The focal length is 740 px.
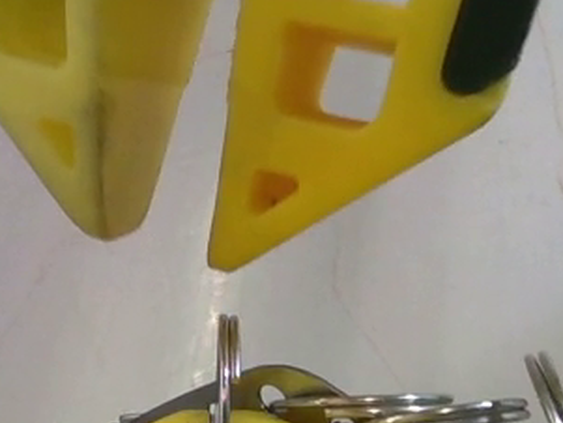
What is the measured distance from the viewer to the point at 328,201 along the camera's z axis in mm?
76

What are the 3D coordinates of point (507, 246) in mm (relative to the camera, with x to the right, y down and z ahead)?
(58, 9, 198)

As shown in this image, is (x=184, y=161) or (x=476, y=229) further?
(x=184, y=161)

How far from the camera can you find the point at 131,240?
245mm

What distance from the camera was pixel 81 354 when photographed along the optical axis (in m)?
0.232

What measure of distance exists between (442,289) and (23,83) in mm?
144

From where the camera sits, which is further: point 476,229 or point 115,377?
point 115,377

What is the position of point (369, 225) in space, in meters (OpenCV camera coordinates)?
(0.025, 0.004, 0.215)

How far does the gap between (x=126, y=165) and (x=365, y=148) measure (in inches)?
1.23

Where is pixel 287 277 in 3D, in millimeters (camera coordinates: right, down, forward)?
(1, 19, 217)

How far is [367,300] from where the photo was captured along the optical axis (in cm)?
20.5

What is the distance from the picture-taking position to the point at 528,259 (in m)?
0.195

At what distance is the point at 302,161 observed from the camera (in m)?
0.074

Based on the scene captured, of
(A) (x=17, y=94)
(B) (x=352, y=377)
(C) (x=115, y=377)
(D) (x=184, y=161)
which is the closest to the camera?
(A) (x=17, y=94)

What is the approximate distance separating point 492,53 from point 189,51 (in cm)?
5.0

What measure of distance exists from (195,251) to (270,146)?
16.3 centimetres

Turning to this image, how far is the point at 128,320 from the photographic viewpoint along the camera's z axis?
0.231 m

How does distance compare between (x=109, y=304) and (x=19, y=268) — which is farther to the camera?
(x=19, y=268)

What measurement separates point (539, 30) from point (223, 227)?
6.82 inches

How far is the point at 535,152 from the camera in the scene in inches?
8.14

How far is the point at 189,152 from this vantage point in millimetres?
252

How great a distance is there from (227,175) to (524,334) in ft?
0.433

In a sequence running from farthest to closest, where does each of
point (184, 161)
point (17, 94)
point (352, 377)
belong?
point (184, 161), point (352, 377), point (17, 94)
